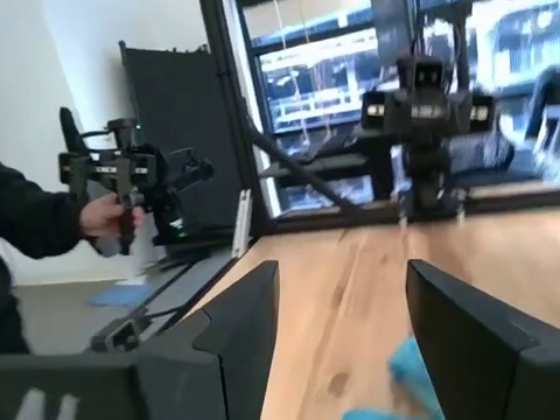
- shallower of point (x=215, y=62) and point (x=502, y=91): Point (x=215, y=62).
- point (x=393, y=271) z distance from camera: 21.9in.
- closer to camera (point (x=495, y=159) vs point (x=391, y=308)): Point (x=391, y=308).
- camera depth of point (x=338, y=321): 18.2in.
